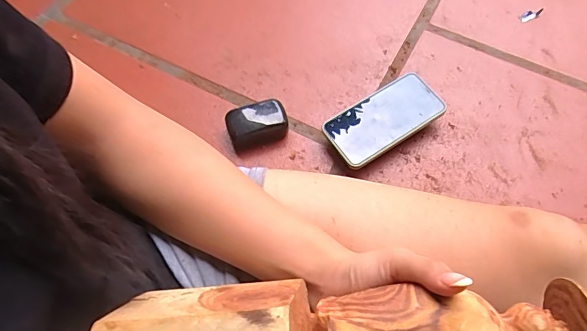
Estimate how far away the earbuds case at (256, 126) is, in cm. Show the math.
Edges: (228, 134), (286, 115)
True size parallel to the image plane ≈ 7.9 cm
Size in the image = √((286 − 228)² + (134 − 115)²) = 61 px
Focal length ≈ 410 px
Distance = focal length × true size ÷ size in the image = 410 × 7.9 ÷ 61 = 53.1 cm
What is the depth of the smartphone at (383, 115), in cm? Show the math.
Edges: (335, 150), (431, 89)
True size parallel to the image plane ≈ 14.7 cm
Size in the image = √((431 − 335)² + (150 − 89)²) = 114 px
Distance = focal length × true size ÷ size in the image = 410 × 14.7 ÷ 114 = 52.9 cm
